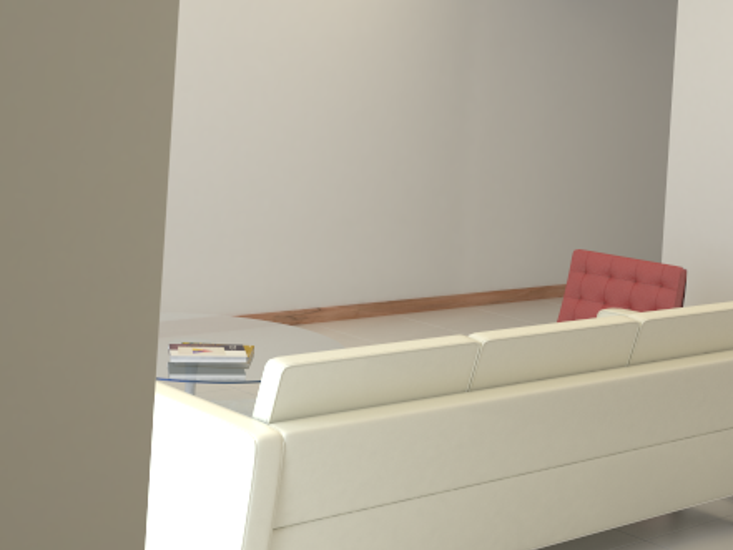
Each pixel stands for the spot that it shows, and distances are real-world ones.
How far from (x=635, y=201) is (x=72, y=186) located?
9939 millimetres

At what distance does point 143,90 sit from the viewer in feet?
6.79

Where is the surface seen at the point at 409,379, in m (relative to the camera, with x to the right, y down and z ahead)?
(0.14, 0.32, 4.65)

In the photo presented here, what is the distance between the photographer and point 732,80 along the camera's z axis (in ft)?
27.6

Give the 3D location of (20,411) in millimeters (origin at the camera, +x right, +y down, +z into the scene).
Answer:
(-452, 173, 2041)

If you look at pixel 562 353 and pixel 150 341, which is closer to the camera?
pixel 150 341

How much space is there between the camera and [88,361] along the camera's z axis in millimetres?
2091

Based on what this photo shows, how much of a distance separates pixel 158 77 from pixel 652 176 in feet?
32.8

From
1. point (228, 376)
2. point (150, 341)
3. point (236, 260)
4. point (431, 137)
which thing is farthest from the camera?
point (431, 137)

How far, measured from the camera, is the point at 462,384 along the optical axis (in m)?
4.82

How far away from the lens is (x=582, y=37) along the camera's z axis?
10964 mm

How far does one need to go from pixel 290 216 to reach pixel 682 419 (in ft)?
14.6

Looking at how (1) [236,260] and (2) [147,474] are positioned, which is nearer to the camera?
(2) [147,474]

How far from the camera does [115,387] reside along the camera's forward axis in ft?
6.97

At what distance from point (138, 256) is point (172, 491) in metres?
2.55

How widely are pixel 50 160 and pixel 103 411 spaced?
0.36 metres

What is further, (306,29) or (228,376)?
(306,29)

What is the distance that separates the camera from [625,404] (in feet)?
17.2

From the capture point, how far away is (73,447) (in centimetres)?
210

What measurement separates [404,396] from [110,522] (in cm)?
256

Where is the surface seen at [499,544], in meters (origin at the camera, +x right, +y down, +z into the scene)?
(0.45, 0.88, 5.06)

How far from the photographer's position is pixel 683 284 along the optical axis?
7.39 metres

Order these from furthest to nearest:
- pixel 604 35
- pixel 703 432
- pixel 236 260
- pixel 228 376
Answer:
pixel 604 35
pixel 236 260
pixel 228 376
pixel 703 432
